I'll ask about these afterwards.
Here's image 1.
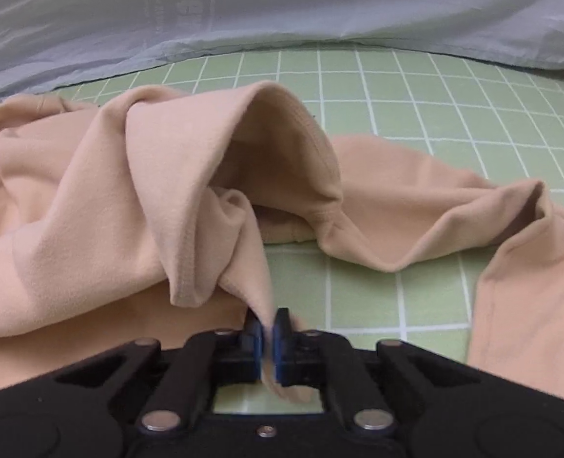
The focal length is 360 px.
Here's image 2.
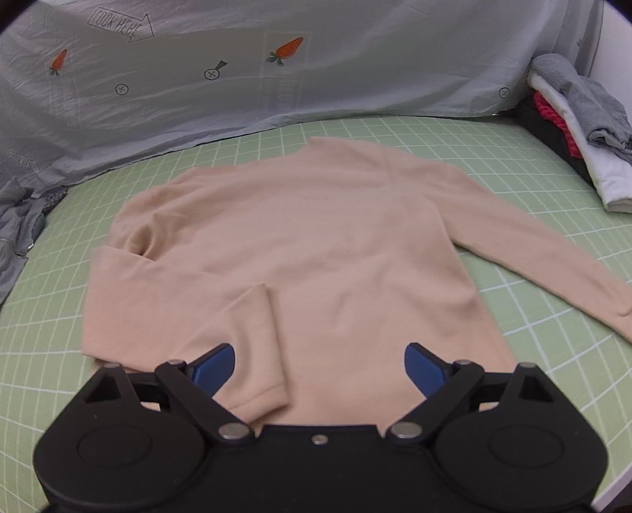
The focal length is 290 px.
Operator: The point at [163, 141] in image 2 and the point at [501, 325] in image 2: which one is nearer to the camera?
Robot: point at [501, 325] in image 2
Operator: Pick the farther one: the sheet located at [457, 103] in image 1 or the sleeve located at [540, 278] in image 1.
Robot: sheet
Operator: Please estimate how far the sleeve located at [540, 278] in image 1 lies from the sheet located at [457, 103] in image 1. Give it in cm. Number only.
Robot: 17.1
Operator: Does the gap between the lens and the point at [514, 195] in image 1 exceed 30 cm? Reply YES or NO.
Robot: NO
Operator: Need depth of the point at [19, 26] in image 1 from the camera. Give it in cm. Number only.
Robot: 32.8
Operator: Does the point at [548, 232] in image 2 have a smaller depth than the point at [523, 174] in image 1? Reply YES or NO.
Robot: NO
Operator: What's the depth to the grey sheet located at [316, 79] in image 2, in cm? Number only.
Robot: 46.2
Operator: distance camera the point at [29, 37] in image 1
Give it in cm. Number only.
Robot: 34.6
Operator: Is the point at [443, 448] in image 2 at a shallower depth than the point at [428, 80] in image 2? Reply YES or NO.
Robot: YES
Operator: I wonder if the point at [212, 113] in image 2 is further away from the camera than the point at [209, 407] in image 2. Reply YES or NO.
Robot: YES
